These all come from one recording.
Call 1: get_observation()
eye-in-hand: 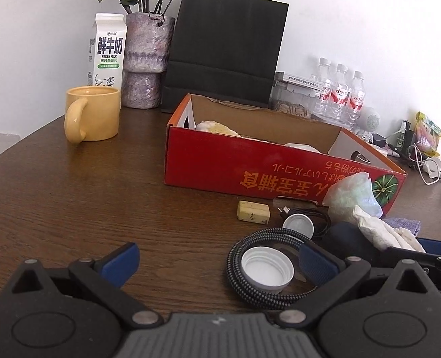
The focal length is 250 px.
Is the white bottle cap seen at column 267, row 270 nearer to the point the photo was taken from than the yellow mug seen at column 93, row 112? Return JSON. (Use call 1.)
{"result": true}

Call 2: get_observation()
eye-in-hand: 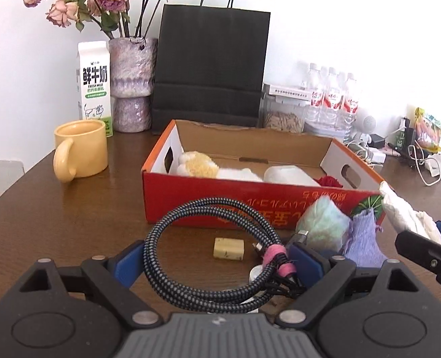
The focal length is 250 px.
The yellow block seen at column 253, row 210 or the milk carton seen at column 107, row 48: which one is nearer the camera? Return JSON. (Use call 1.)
{"result": "yellow block"}

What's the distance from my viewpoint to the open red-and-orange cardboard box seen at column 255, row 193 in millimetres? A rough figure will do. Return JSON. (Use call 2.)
{"result_mm": 272}

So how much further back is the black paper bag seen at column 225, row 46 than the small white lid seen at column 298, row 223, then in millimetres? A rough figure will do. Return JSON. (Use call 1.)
{"result_mm": 298}

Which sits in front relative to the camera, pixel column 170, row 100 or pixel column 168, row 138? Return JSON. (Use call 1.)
{"result": "pixel column 168, row 138"}

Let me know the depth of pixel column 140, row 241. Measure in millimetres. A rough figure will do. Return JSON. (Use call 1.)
{"result_mm": 197}

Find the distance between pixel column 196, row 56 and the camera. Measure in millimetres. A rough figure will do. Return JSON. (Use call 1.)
{"result_mm": 532}

